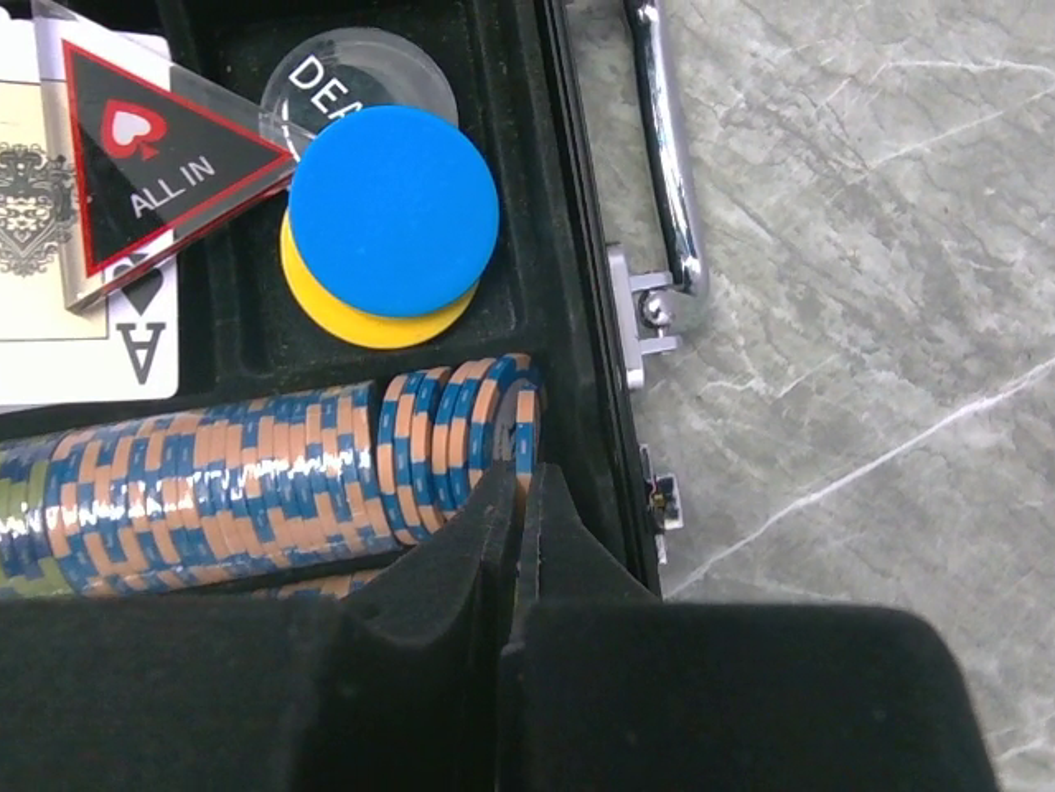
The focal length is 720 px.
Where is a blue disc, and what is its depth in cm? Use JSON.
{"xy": [396, 202], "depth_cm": 17.0}
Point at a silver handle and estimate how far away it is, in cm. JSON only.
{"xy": [658, 89], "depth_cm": 19.3}
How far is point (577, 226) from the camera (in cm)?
16.0
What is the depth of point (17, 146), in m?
0.161
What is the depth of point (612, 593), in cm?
8.3
